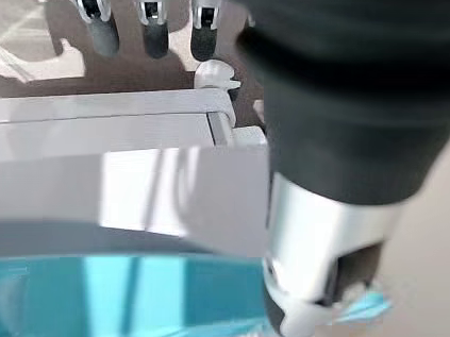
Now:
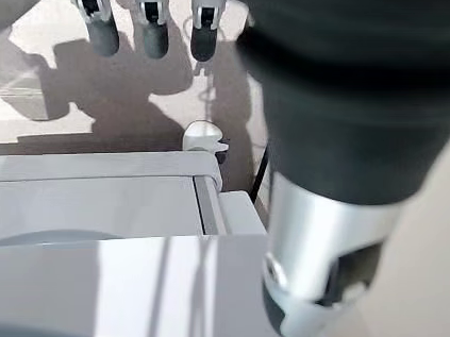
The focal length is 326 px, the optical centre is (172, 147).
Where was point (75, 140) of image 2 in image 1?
[86, 83]
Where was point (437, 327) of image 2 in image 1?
[442, 239]
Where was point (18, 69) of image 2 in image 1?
[24, 9]
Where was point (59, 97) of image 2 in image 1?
[67, 37]
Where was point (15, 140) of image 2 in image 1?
[27, 84]
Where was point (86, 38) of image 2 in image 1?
out of view
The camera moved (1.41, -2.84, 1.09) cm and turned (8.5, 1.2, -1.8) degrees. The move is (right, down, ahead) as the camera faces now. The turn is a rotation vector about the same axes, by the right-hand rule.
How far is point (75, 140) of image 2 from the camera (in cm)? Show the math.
Match in image 1: (86, 83)
Lens distortion: small
Corrected for the turn = (86, 83) rotated by (-8.5, -1.2, 1.8) degrees = (82, 129)
Parallax in y = 129 - 140 = -11 px
Pixels from centre = 129 - 147 = -18 px
Depth = (focal length · move down - pixels from centre · move ahead) / parallax = (326 · (-2.84) - (-18) · 1.09) / (-11) = (-925.84 - (-19.62)) / (-11) = -906.22 / (-11) = 82.4 cm
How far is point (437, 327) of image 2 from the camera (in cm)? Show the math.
Match in image 1: (442, 239)
Lens distortion: too large to triangulate
Depth by eye ≈ 41.8 cm
